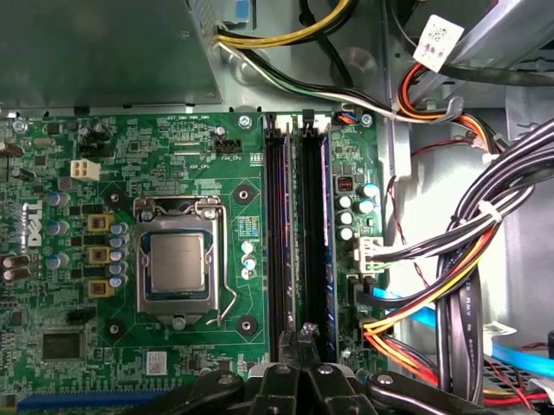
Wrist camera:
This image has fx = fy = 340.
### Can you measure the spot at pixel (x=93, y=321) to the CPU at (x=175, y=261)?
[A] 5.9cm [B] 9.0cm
A

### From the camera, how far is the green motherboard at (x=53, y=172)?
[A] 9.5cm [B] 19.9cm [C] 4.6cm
B

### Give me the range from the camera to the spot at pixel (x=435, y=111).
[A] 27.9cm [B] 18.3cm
B

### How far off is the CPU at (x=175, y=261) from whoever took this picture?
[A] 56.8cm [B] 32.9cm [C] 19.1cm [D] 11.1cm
C

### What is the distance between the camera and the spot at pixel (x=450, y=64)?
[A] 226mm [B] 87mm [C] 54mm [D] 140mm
D

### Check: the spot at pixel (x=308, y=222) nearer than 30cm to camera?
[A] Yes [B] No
A

